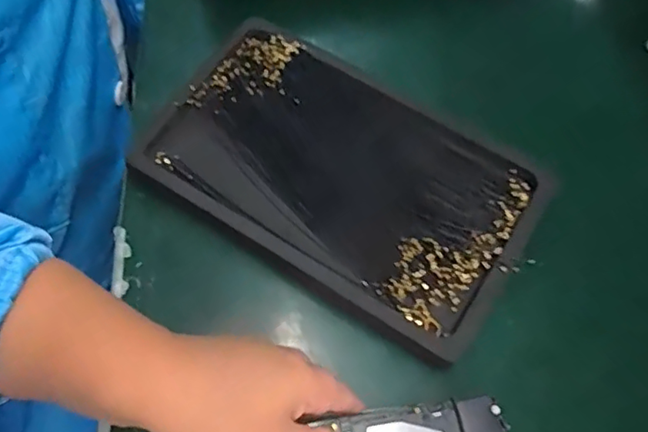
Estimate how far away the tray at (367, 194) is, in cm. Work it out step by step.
Edges: (186, 87), (499, 287)
Physical span ≈ 25.0 cm
Apparent span = sqrt((499 - 186)^2 + (287 - 87)^2) = 371 px
Focal length ≈ 560 px
Distance = focal length * physical span / apparent span = 560 * 25.0 / 371 = 37.7 cm
